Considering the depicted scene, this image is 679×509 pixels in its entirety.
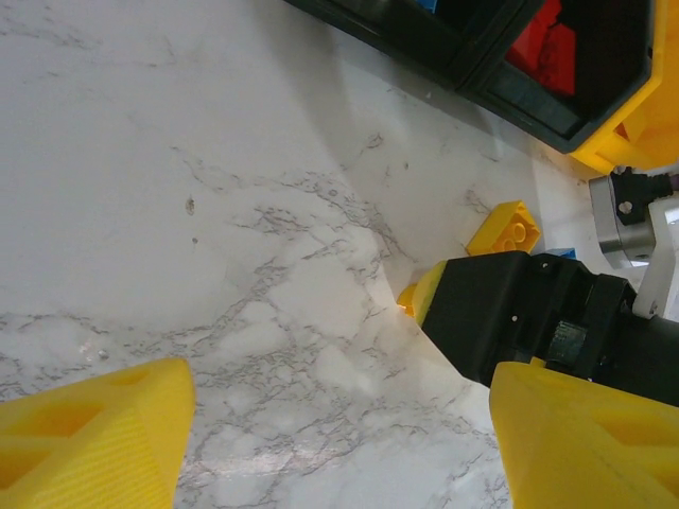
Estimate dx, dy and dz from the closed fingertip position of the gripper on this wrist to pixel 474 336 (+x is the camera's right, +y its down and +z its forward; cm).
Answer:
(5.8, 0.7, 8.4)

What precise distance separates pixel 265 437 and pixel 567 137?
280mm

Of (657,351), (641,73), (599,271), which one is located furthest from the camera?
(599,271)

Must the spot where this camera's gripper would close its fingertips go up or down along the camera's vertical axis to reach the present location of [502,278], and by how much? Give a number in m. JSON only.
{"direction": "up", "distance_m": 0.019}

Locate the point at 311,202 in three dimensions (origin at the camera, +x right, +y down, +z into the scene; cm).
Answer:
(-1.5, -2.8, 22.7)

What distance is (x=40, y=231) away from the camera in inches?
6.45

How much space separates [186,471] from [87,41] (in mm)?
194

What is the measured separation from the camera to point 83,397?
0.238ft

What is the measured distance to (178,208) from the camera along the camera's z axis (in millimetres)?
191

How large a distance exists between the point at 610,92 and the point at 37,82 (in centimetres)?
33.1

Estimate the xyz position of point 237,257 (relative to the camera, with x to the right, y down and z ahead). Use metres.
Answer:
(-0.050, 0.002, 0.205)

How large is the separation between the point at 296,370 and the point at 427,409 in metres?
0.099

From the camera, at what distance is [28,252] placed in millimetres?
162

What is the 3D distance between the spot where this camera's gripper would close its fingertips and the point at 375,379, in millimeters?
158

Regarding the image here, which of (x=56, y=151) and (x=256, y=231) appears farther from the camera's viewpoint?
(x=256, y=231)

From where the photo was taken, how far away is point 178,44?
193 mm

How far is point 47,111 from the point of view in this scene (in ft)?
0.545

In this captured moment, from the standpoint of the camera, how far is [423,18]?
0.705 feet

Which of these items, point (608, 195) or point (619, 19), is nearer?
point (608, 195)

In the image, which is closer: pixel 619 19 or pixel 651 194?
pixel 651 194

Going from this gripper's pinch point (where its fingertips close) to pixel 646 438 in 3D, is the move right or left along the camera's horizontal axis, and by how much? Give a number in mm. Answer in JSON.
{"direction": "right", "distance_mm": 50}

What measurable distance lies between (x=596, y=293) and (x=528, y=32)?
0.199 meters

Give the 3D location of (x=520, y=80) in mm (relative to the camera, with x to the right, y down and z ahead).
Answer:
(112, -107, 254)

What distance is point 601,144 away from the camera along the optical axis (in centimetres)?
30.3

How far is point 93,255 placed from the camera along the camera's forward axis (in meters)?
0.173

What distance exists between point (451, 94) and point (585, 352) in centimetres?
19.6

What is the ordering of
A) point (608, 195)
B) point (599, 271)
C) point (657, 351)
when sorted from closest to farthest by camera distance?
1. point (657, 351)
2. point (608, 195)
3. point (599, 271)
